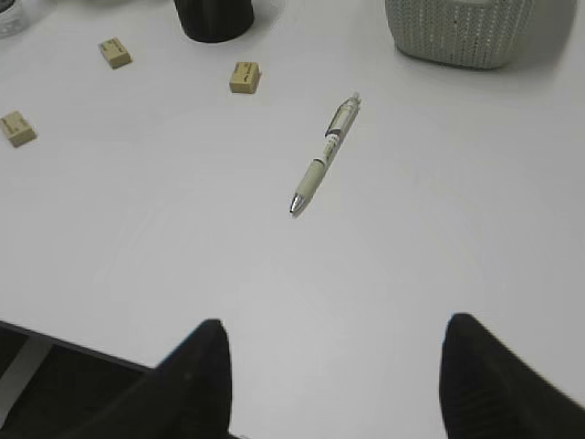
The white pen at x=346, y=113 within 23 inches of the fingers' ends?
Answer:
Yep.
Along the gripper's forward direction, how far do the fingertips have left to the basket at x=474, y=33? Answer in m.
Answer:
The basket at x=474, y=33 is 0.394 metres ahead.
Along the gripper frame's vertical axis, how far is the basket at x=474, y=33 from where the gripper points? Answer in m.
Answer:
Go 0.045 metres up.
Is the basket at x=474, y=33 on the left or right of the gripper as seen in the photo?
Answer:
right
